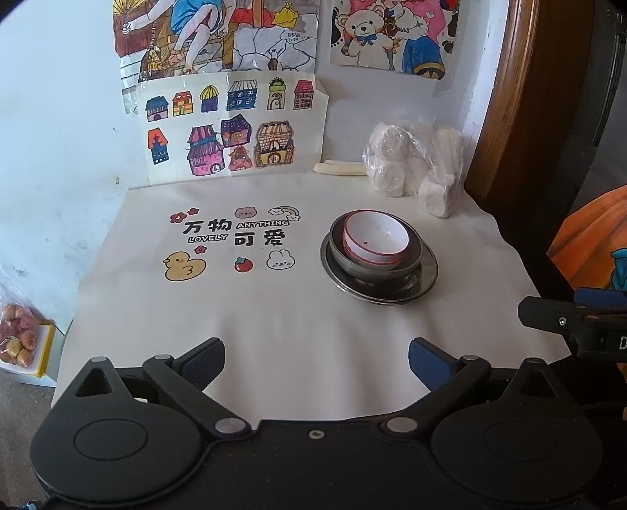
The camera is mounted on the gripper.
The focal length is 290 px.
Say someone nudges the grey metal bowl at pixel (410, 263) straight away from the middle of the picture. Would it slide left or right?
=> right
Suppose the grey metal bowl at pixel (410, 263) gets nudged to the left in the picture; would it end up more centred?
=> yes
